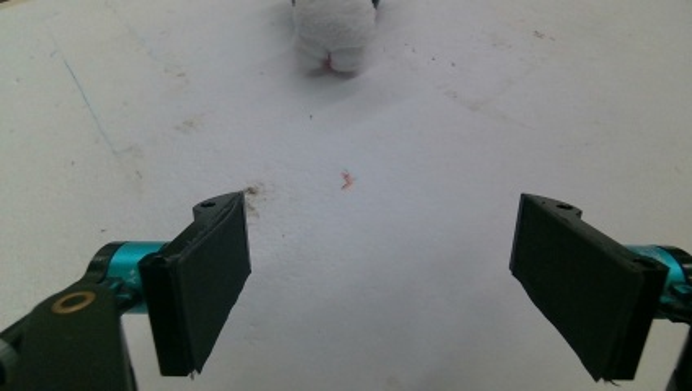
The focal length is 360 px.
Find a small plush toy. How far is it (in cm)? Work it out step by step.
Pixel: (335, 21)
Endpoints: (296, 35), (371, 35)
Apparent size = 371 - 296 = 75 px
Physical size: about 4.4 cm
Depth = focal length * physical size / apparent size = 360 * 4.4 / 75 = 21.1 cm
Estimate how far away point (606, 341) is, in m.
0.069
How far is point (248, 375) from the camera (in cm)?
13.2
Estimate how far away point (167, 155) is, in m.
0.200
